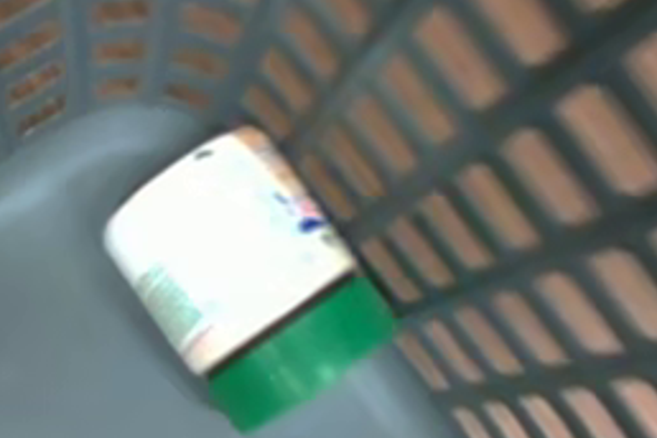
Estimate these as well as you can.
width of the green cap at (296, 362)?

0.023 m, roughly.

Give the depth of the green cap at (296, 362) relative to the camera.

Depth: 0.258 m.

